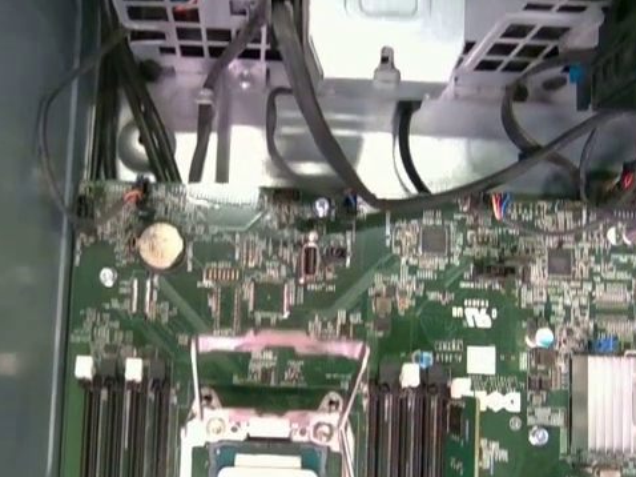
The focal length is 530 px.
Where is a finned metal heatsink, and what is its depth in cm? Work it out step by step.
Position in the image: (624, 395)
Endpoints: (623, 357), (623, 453)
Apparent span = 453 - 357 = 96 px
Actual span ≈ 4.2 cm
Distance from the camera = focal length * actual span / apparent span = 530 * 4.2 / 96 = 23.2 cm
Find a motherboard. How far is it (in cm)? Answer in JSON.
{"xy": [443, 381], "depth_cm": 22.0}
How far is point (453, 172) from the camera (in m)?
0.26
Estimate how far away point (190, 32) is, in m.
0.23
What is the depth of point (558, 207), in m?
0.24
